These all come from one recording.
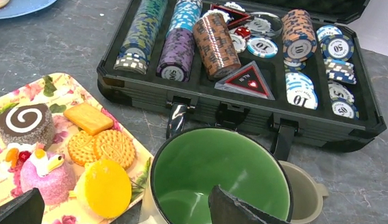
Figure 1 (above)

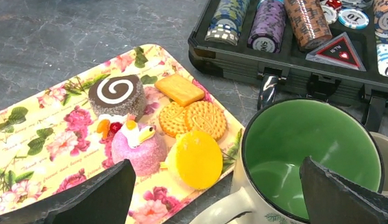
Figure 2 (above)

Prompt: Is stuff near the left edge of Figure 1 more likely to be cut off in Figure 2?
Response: no

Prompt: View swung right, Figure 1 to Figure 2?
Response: no

